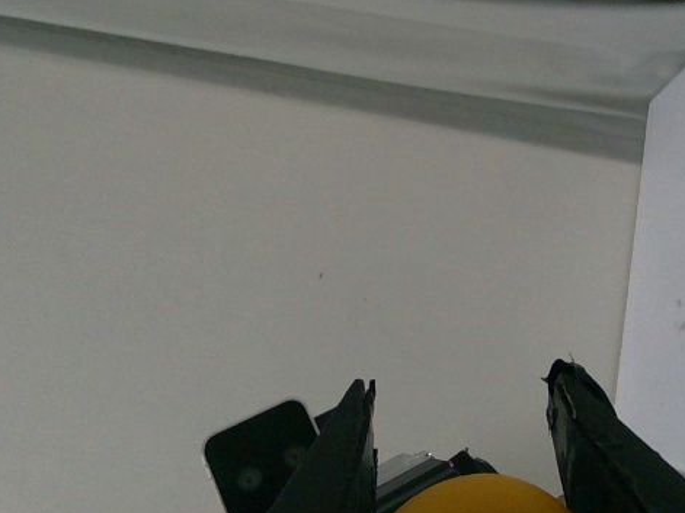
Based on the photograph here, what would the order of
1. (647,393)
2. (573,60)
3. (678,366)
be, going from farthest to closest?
(573,60), (647,393), (678,366)

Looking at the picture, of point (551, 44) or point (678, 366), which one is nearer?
point (678, 366)

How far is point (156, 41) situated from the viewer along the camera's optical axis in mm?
821

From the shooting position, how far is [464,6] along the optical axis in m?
0.609

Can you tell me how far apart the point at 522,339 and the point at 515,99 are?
330 millimetres

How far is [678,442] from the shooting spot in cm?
55.9

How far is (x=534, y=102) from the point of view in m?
0.783

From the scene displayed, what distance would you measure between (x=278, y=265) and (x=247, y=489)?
60.1 centimetres

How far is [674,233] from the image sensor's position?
2.100 ft

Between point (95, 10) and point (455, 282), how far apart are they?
581mm

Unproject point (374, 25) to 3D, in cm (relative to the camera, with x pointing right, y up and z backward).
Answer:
(3.8, 27.1, -67.8)

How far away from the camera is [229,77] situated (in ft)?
2.737

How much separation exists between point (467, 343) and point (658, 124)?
38.5cm

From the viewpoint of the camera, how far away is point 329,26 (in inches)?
27.57

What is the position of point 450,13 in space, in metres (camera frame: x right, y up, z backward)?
(0.118, 0.266, -0.625)

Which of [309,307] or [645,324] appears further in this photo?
[309,307]

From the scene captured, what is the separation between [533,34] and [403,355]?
42.7 cm

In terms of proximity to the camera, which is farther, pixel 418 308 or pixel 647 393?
pixel 418 308

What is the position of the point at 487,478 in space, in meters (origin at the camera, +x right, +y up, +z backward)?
(0.020, -0.030, -0.077)

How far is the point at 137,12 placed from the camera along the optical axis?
748 millimetres

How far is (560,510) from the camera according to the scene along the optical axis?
0.075 metres

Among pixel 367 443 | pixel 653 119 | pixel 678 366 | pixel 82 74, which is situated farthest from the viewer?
pixel 82 74

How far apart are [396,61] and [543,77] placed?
0.195 metres
